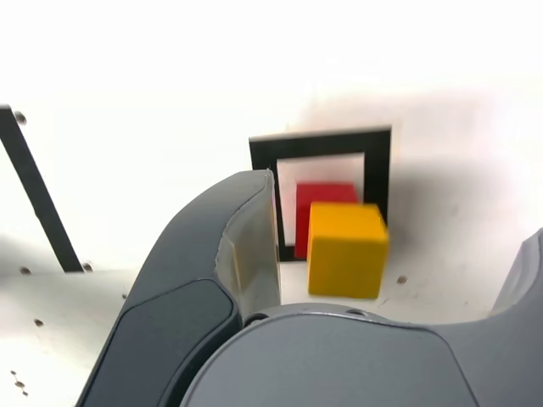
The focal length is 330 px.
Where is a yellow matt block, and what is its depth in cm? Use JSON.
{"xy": [348, 248], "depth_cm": 17.5}
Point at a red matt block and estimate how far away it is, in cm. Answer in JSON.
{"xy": [311, 192], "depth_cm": 22.9}
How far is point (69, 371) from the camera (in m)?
0.368
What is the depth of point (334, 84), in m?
0.214
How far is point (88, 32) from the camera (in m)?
0.213
